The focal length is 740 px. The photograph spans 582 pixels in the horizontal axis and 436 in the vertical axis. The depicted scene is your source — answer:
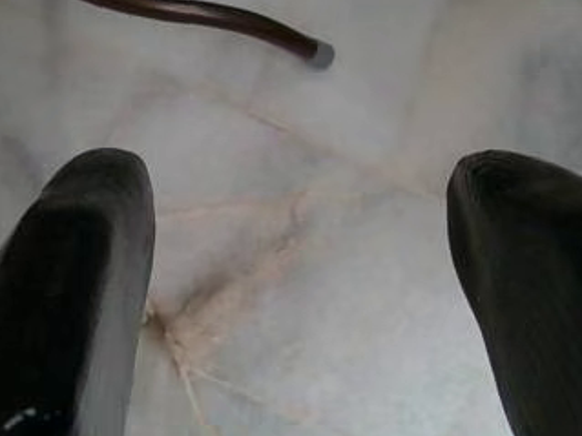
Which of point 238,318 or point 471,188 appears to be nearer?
point 471,188

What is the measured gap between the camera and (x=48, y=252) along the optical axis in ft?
0.211

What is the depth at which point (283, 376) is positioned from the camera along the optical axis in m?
0.663

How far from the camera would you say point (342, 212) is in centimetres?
69.9

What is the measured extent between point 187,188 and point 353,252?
16.4cm

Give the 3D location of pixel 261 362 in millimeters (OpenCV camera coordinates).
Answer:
(-27, 126, 664)

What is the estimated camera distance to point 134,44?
2.342 feet

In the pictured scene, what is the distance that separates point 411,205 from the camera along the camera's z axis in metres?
0.707

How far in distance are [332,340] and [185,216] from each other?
6.81 inches

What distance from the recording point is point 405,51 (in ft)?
2.446

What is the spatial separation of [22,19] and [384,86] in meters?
0.372

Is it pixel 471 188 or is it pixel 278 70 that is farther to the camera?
pixel 278 70

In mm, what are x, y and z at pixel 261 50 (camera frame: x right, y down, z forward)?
(-30, -168, 727)

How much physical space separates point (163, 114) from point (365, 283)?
24.7 centimetres

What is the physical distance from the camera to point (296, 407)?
66.0 centimetres

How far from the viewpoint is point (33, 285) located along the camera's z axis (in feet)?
0.201

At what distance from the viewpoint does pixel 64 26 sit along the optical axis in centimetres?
71.3

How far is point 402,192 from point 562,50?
0.230m

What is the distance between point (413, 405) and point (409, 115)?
26.7 centimetres

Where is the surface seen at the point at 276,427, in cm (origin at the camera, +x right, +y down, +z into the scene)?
(-1.5, 17.9, 65.4)
